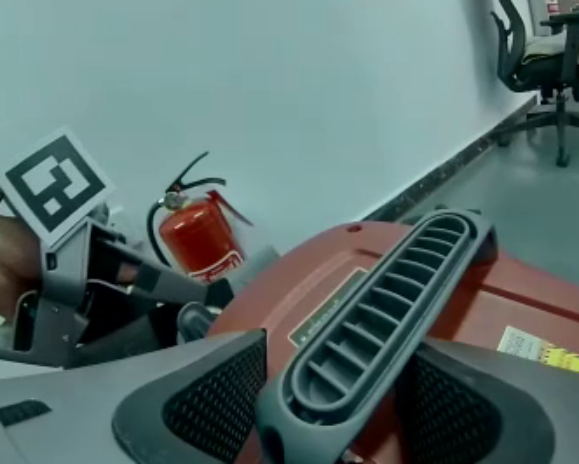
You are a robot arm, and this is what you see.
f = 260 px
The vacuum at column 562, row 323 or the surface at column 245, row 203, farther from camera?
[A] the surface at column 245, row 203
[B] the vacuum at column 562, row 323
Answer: A
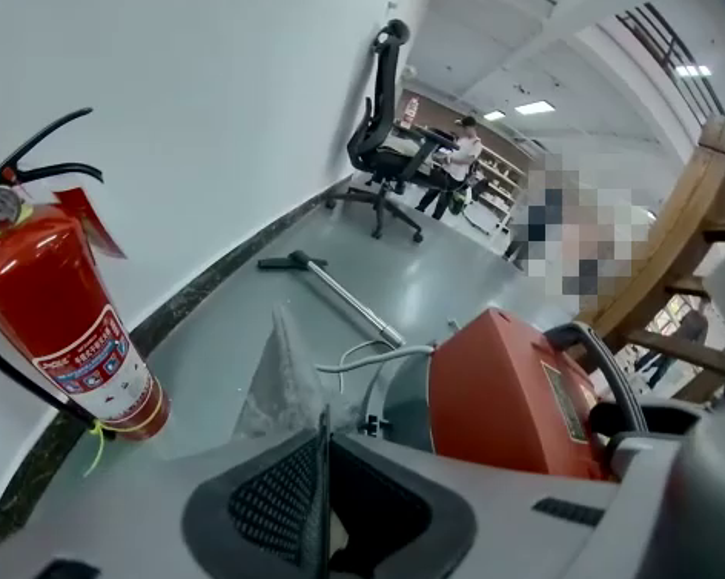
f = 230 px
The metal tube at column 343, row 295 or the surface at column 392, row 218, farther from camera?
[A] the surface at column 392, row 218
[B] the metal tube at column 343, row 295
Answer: A
